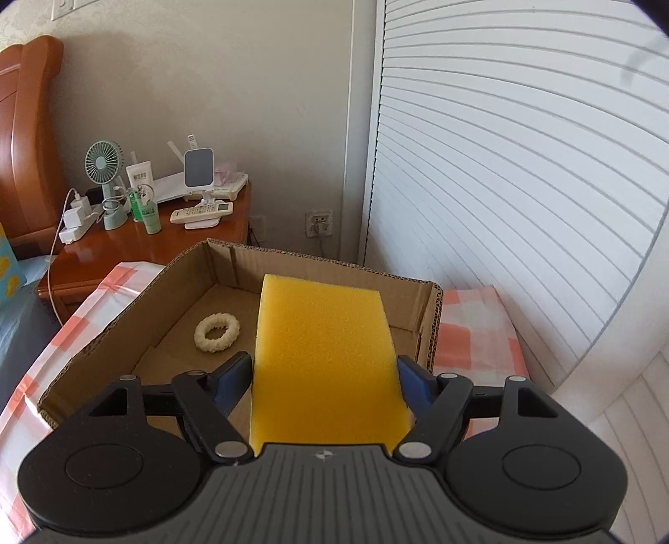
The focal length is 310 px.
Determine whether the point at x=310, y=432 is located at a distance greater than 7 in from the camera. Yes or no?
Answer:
no
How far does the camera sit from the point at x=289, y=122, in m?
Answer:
It's about 0.749 m away.
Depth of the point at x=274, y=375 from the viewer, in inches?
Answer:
Around 4.6 in.
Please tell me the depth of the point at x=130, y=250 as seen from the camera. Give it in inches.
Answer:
It's about 21.3 in away.
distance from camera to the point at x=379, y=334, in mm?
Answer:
Maybe 142 mm.
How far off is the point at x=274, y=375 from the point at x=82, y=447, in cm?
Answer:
Just about 7.9 cm.
